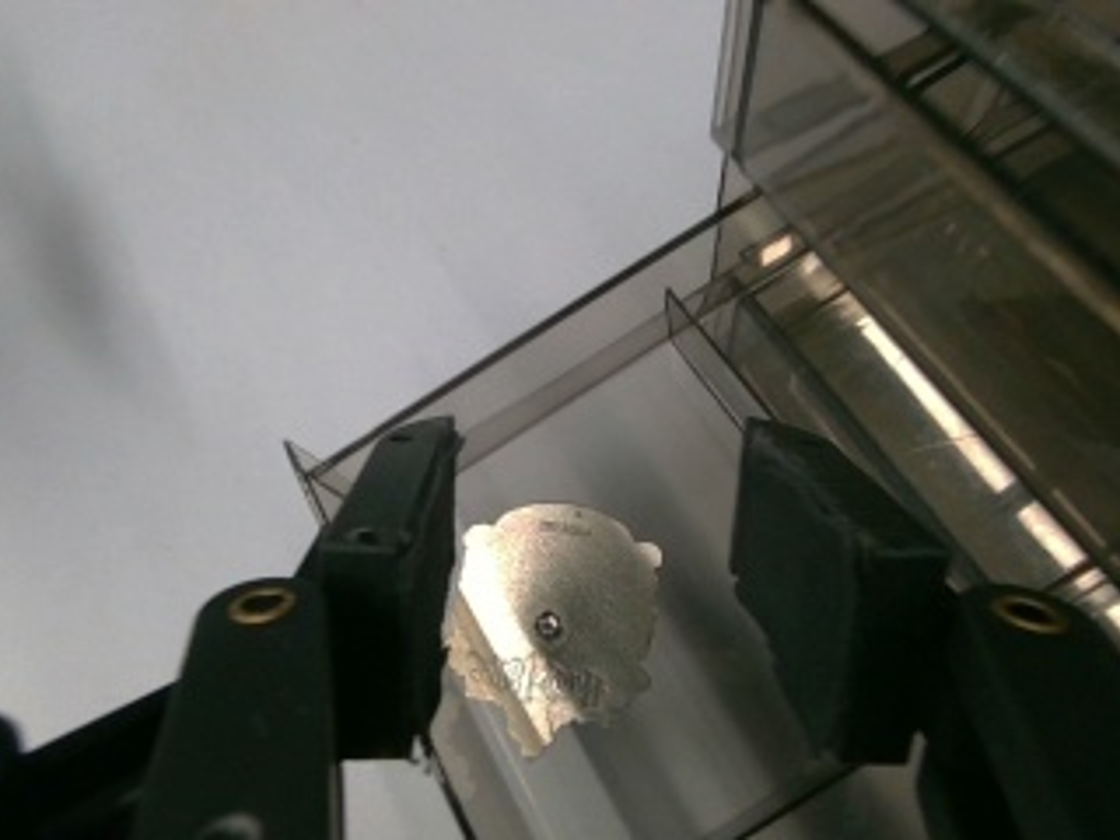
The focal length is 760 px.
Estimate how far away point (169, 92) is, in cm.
24.3
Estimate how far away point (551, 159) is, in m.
0.208
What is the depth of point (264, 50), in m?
0.244
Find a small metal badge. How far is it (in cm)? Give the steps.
Position in the image: (554, 603)
Endpoints: (540, 751), (562, 504)
Size in pixels = √((562 - 540)² + (751 - 504)²) = 248 px
Actual size ≈ 3.4 cm
Depth = focal length · actual size / size in pixels = 760 · 3.4 / 248 = 10.4 cm
